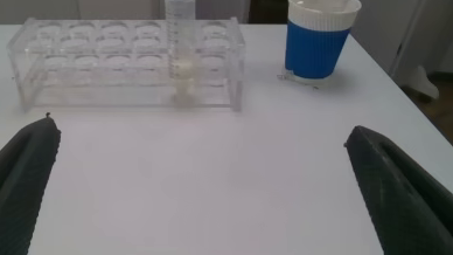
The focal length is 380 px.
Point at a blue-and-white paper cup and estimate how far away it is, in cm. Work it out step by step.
Position in the image: (318, 26)
Endpoints: (287, 34), (346, 38)
Size in the image = sqrt((346 - 287)**2 + (38 - 34)**2) = 59 px
True size ~ 6.3 cm
Distance = focal length * true size / size in the image = 380 * 6.3 / 59 = 40.6 cm
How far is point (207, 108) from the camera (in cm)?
41.6
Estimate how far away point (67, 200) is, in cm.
31.2
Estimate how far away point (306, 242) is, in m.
0.278
